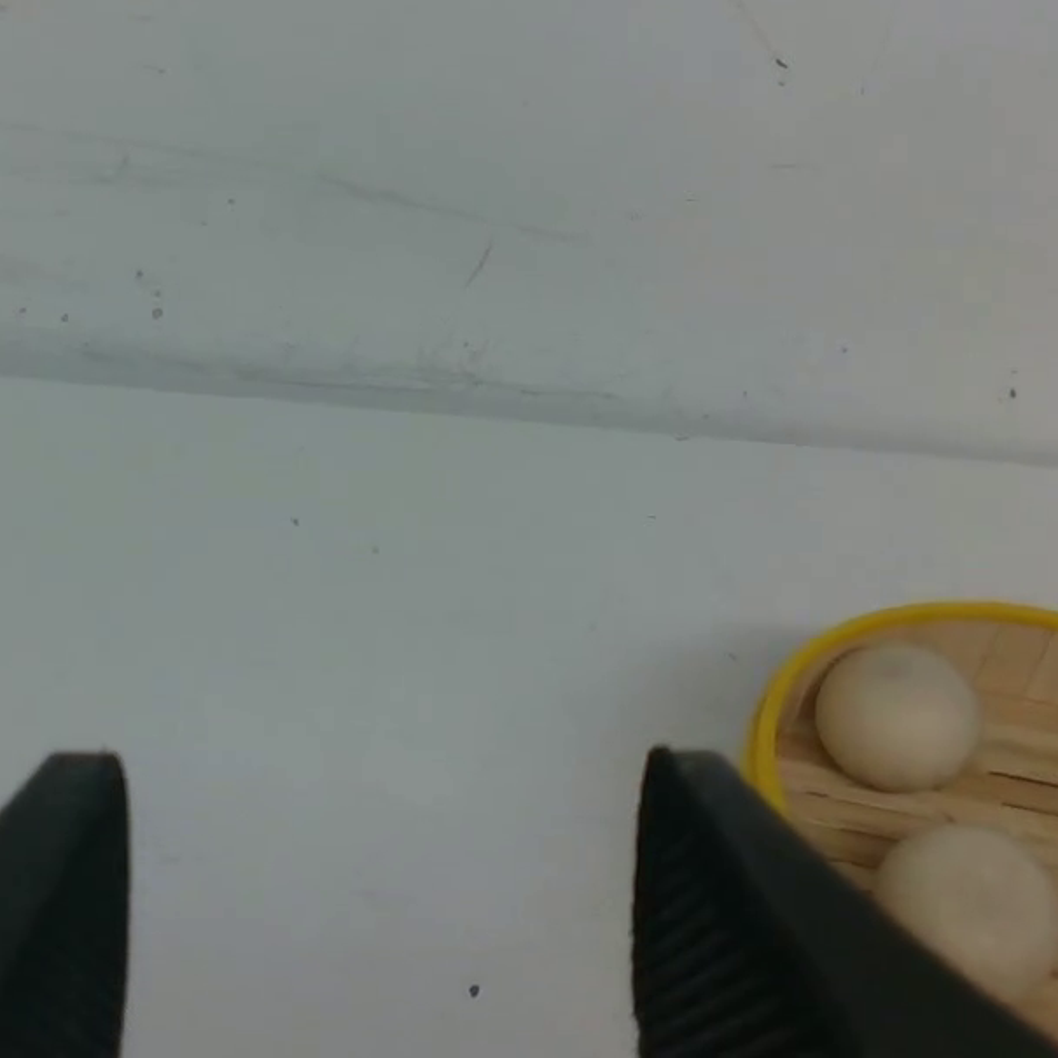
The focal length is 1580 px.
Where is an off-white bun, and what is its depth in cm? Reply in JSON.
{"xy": [899, 710], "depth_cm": 53.0}
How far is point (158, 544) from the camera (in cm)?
65.6
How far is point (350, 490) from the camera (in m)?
0.709
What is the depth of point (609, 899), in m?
0.523
